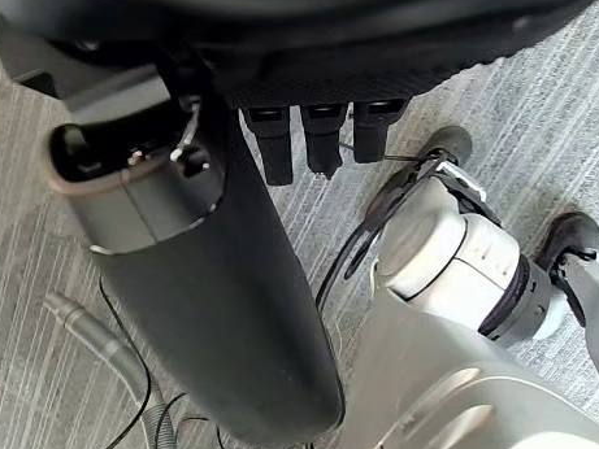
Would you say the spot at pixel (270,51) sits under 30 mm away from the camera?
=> No.
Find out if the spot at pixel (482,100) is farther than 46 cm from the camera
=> Yes.
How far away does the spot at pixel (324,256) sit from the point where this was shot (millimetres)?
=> ~691 mm.
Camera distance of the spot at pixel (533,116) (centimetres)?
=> ~58.6 cm.
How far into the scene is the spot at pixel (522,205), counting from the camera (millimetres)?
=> ~622 mm.
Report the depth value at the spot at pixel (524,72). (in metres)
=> ~0.572 m.
